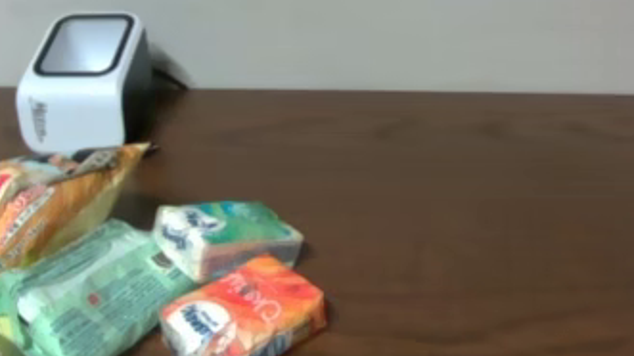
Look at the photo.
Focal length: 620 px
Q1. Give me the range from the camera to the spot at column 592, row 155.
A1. 486 millimetres.

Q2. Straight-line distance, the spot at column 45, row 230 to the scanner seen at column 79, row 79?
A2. 199 millimetres.

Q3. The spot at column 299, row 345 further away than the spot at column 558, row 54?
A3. No.

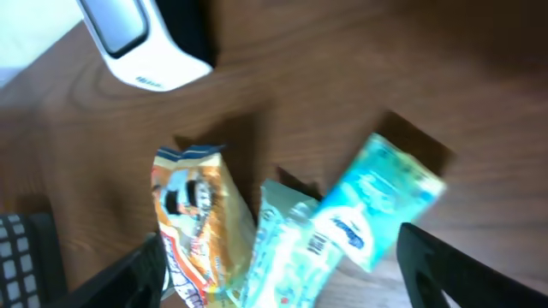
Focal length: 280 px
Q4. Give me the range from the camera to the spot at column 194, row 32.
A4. 254 millimetres.

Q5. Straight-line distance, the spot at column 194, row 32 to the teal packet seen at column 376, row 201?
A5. 212 millimetres.

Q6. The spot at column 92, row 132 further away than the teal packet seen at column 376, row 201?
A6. Yes.

